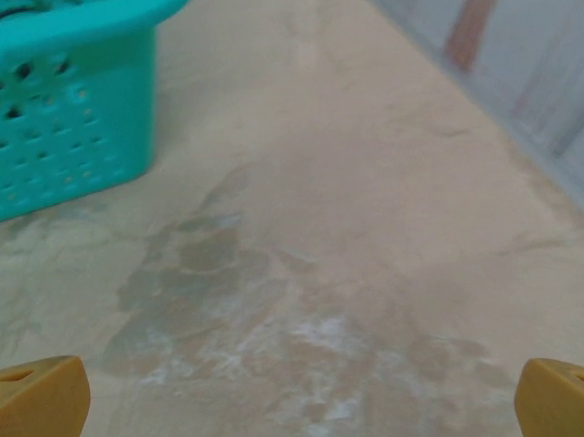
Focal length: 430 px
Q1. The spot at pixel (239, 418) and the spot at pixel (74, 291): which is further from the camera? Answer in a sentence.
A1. Ranking the spot at pixel (239, 418) and the spot at pixel (74, 291) by depth, the farther comes out as the spot at pixel (74, 291).

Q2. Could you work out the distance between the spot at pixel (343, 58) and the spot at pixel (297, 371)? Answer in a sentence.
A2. The distance of the spot at pixel (343, 58) from the spot at pixel (297, 371) is about 21.0 cm.

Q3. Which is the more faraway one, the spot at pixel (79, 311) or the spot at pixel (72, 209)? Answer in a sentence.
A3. For the spot at pixel (79, 311) versus the spot at pixel (72, 209), the deeper object is the spot at pixel (72, 209).

